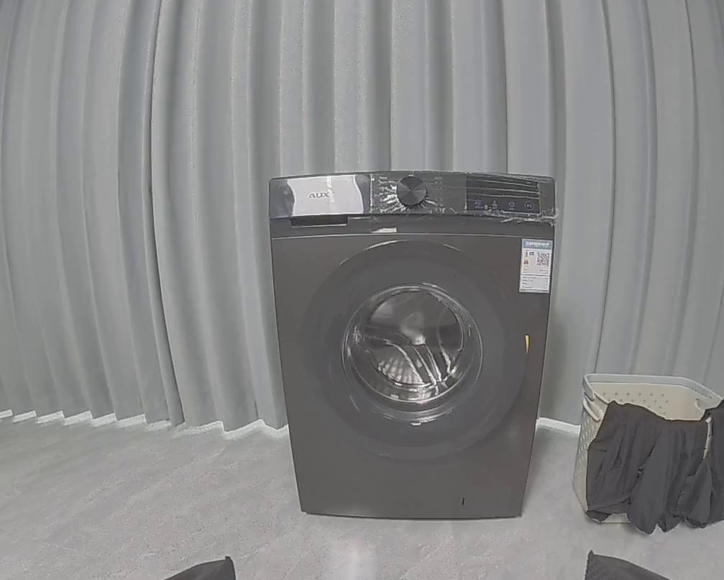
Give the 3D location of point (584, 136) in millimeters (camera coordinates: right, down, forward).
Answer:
(774, -591, 1206)

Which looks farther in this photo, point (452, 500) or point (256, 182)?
point (256, 182)

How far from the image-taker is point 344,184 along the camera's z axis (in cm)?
77.0

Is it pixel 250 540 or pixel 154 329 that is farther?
pixel 154 329

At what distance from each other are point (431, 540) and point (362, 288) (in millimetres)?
628

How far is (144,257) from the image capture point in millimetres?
1386

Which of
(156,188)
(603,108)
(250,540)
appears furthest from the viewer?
(156,188)

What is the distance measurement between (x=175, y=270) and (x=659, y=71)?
2.02 metres

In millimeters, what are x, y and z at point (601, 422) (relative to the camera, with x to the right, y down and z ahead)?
(575, 299, 750)

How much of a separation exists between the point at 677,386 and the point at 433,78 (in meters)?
1.25

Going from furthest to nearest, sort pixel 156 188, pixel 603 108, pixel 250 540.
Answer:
pixel 156 188 > pixel 603 108 > pixel 250 540

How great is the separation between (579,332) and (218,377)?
1392 mm

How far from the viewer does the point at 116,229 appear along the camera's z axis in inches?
53.91

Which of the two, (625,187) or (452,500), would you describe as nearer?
(452,500)

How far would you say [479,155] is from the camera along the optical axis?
121.4cm

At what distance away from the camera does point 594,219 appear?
47.54 inches

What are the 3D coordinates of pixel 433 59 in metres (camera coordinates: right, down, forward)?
(0.219, -0.788, 1.192)

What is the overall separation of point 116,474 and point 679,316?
7.291 ft

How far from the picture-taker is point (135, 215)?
1.36 metres

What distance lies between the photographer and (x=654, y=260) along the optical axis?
1234 millimetres

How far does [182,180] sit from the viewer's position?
53.04 inches

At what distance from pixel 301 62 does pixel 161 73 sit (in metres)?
0.53

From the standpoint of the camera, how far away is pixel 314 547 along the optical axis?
0.77 m
